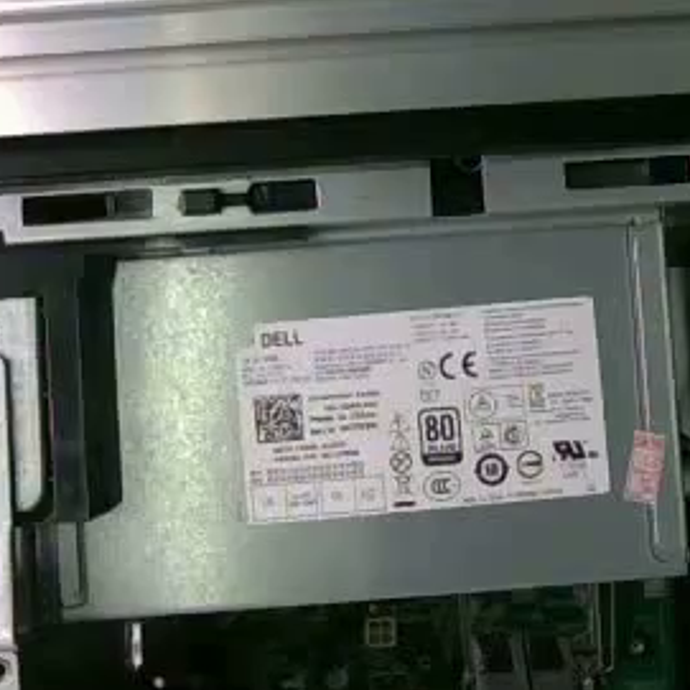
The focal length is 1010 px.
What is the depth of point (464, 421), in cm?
21.6
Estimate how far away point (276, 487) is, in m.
0.214
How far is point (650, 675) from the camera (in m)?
0.353
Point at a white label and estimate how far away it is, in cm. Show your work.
Pixel: (446, 406)
Edges: (239, 426), (600, 395)
Span in the image = sqrt((600 - 239)**2 + (426 - 395)**2) = 362 px
True span ~ 7.7 cm
Depth = focal length * true span / span in the image = 1010 * 7.7 / 362 = 21.5 cm
